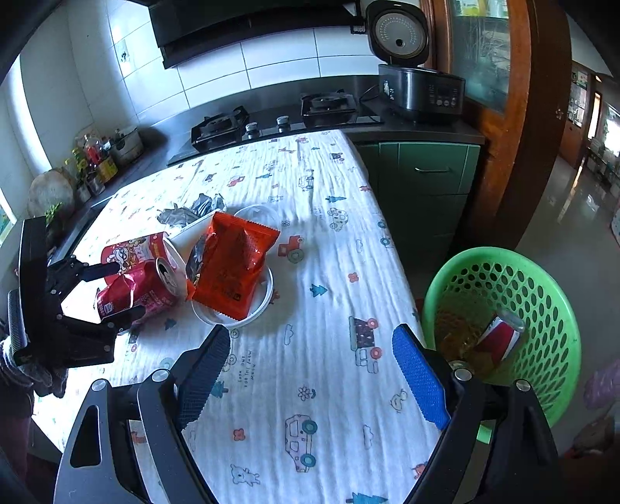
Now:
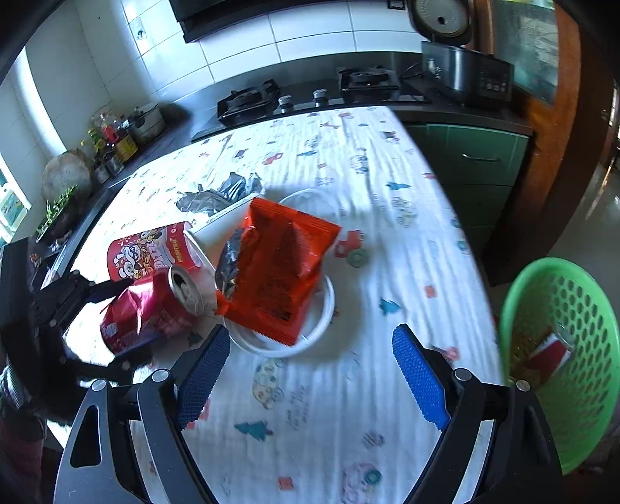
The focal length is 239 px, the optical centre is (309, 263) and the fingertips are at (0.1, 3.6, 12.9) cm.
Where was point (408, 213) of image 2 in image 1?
[341, 219]
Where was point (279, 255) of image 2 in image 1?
[233, 253]
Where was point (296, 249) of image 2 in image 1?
[246, 249]
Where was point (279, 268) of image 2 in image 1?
[233, 263]
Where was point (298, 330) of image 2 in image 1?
[247, 308]
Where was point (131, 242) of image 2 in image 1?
[121, 246]
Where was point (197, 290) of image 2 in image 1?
[175, 278]
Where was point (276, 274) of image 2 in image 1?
[230, 267]
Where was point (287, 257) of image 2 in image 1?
[239, 255]
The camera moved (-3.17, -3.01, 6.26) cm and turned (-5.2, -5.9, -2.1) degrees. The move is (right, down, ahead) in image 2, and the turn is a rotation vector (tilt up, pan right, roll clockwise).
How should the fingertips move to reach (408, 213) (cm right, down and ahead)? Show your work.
Match in image 1: (341, 219)
Lens distortion: too large to triangulate
Depth by eye: about 24.7 cm
Right of the camera: about 11.1 cm
Down from the camera: about -5.7 cm
From the fingertips = (right, down, depth) - fingertips = (11.1, -5.7, 24.7) - (0.1, 3.6, 12.9) = (11.0, -9.3, 11.8) cm
Is that point where the fingertips would close? no
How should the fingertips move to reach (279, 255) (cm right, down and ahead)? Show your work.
Match in image 1: (233, 253)
Lens distortion: small
Without the rotation = (233, 253) rotated by (5.2, 5.9, 2.1) degrees = (260, 229)
Shift in y = 229 - 255 = -26 px
Pixels from centre = 229 - 263 = -34 px
Depth = (focal length * move down - pixels from centre * move ahead) / shift = (239 * (-3.01) - (-34) * 6.26) / (-26) = (-719.39 - (-212.84)) / (-26) = -506.55 / (-26) = 19.5 cm
Right of the camera = (x - centre x) * depth / focal length = (279 - 309) * 19.5 / 239 = -2.4 cm
Down from the camera = (y - centre y) * depth / focal length = (255 - 263) * 19.5 / 239 = -0.7 cm
From the fingertips = (right, down, depth) - fingertips = (-2.4, -0.7, 19.5) - (0.1, 3.6, 12.9) = (-2.5, -4.3, 6.6) cm
Is that point where the fingertips would close? no
